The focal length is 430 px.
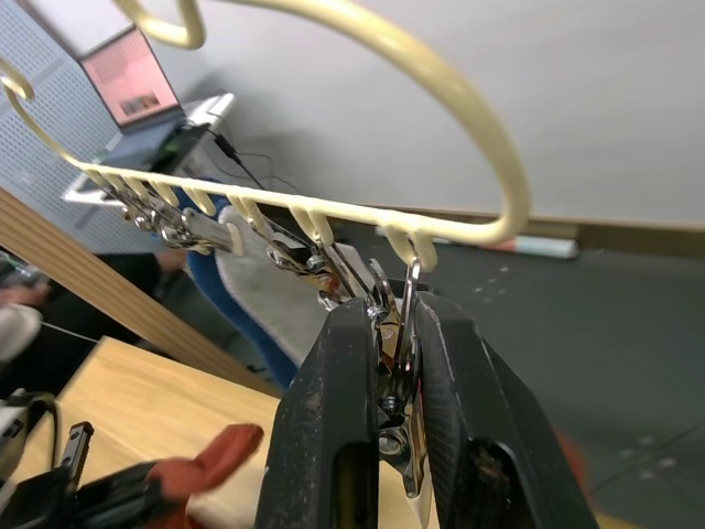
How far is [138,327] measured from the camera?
0.558m

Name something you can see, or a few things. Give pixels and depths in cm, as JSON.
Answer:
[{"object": "metal clip", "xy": [393, 365], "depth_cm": 9.5}]

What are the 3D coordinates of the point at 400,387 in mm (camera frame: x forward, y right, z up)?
(93, 11, -27)

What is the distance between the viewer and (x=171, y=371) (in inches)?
19.82

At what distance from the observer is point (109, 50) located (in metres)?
1.165

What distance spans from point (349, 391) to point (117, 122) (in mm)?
1570

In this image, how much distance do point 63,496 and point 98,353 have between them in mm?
428

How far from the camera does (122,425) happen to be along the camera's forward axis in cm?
48.1

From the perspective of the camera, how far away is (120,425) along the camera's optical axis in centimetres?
48.3

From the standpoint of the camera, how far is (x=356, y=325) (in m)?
0.079

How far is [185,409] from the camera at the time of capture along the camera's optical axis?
453mm

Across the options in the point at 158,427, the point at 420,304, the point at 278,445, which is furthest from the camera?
the point at 158,427

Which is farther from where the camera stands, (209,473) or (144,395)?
(144,395)

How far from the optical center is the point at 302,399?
0.217 ft

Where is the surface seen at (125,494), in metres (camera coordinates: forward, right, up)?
(0.235, -0.125, -0.128)

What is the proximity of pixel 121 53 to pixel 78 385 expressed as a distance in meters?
0.961

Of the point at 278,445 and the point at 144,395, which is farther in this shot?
the point at 144,395

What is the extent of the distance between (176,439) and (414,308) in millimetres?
425
